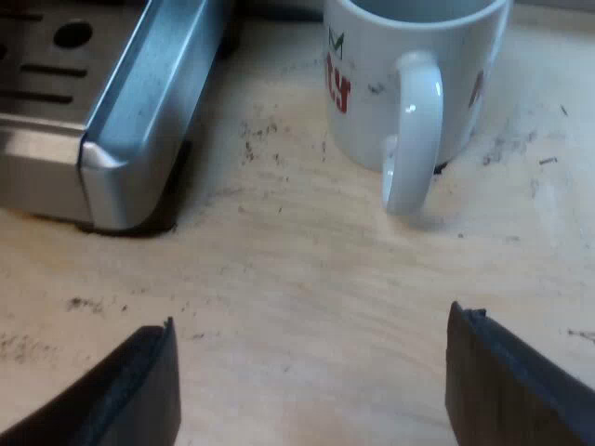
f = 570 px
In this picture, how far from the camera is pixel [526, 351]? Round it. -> roughly 10 centimeters
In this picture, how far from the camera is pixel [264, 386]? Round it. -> roughly 25 centimeters
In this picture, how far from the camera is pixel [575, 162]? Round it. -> roughly 30 centimeters
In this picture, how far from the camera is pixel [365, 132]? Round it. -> roughly 28 centimeters
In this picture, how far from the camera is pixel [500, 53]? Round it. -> roughly 34 centimeters
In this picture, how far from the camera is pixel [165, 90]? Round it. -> roughly 27 centimeters
